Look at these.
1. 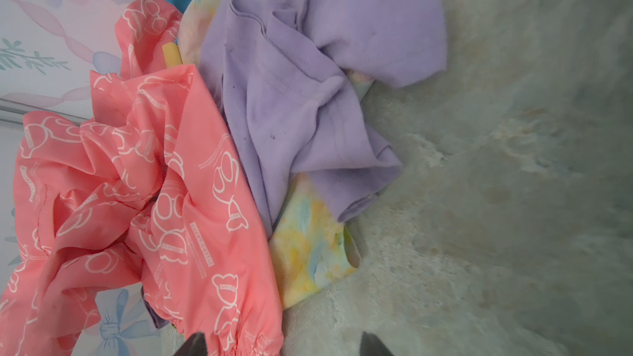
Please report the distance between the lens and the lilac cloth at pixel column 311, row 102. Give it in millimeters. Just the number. 157
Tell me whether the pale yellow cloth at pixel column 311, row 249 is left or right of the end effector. right
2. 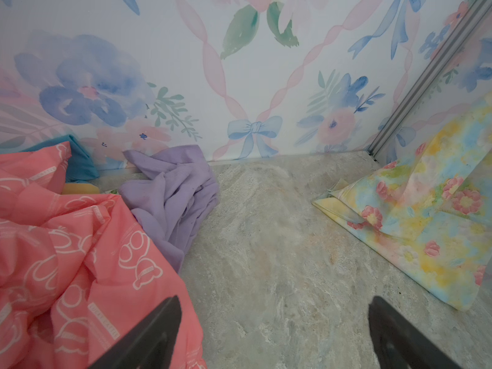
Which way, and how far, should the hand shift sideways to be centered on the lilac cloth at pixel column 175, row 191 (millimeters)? left 166
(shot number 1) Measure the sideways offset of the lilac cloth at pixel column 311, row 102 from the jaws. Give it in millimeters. right 20
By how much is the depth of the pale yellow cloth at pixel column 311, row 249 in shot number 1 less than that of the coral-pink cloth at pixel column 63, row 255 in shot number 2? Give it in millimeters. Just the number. 35
